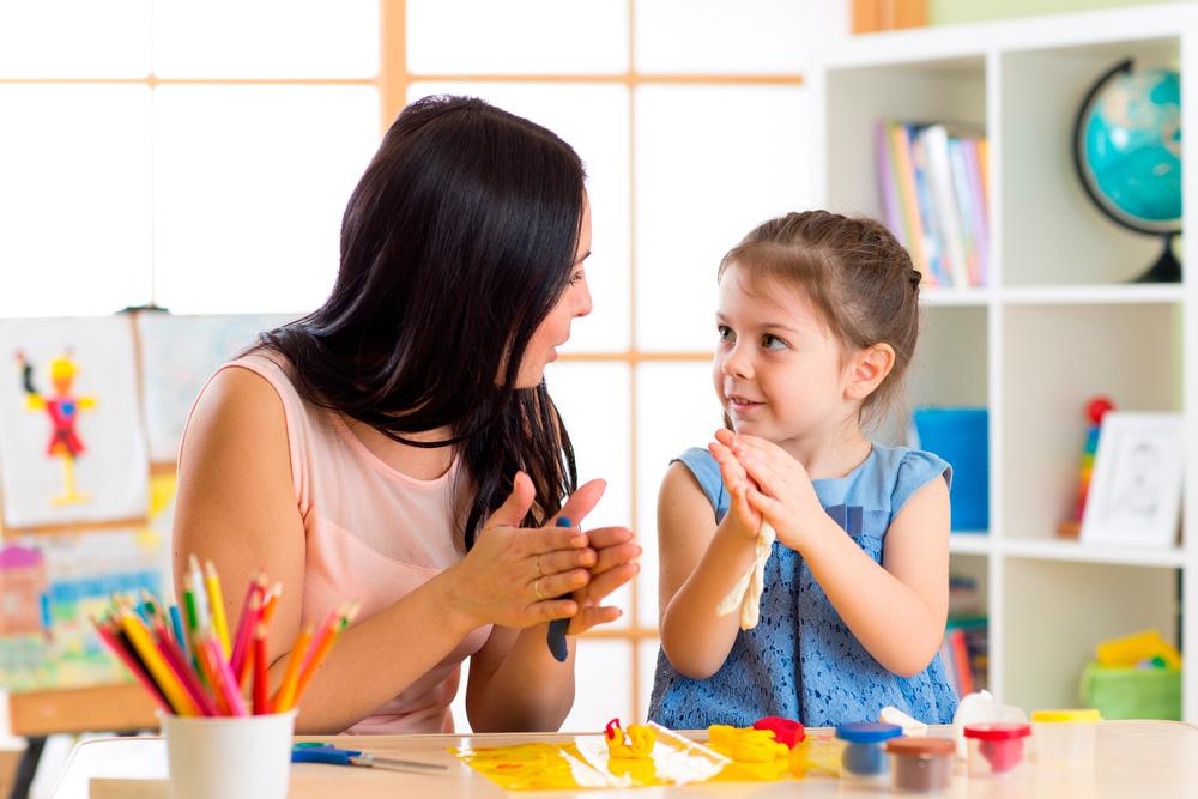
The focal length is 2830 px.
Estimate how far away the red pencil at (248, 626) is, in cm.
210.0
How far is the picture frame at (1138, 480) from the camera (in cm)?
390.2
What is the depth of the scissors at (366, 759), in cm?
257.0
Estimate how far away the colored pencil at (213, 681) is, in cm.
207.0
